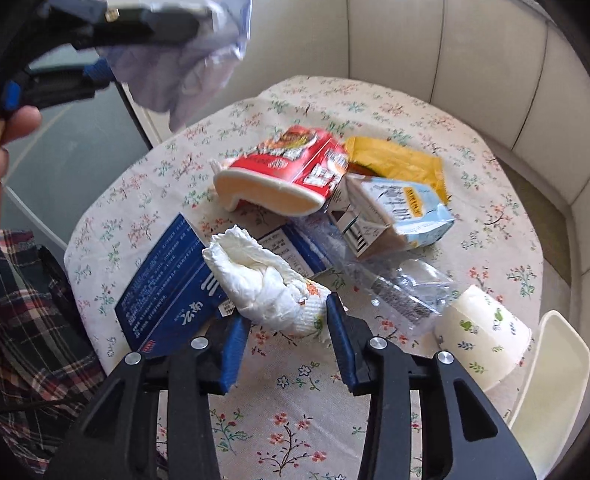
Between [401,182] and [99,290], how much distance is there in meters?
0.347

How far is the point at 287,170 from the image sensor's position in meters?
0.151

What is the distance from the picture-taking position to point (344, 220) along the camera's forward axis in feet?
0.498

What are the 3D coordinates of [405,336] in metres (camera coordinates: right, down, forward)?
(0.090, 0.078, 0.160)

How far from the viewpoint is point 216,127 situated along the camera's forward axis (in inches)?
13.91

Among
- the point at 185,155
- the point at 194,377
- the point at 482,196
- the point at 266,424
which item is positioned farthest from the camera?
the point at 185,155

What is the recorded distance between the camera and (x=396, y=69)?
2.265 feet

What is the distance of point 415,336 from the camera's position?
0.158 m

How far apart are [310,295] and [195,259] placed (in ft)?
0.270

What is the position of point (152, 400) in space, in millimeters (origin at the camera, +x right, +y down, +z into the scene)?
(-50, 56, 54)

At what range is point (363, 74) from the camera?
81.4 centimetres

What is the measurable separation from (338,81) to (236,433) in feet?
1.896

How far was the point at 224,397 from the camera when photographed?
144 millimetres

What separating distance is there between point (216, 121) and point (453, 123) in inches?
17.54

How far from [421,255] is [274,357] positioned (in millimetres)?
159

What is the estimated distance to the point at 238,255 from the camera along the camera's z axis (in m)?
0.099

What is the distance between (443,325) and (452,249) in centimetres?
8.6

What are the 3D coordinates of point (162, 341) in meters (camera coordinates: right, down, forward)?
(-0.097, 0.074, 0.137)

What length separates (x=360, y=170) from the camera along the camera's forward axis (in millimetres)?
236

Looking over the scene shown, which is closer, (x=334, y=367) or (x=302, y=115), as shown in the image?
(x=334, y=367)

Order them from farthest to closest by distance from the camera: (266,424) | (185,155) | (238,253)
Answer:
1. (185,155)
2. (266,424)
3. (238,253)

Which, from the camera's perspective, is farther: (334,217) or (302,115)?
(302,115)

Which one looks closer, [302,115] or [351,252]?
[351,252]
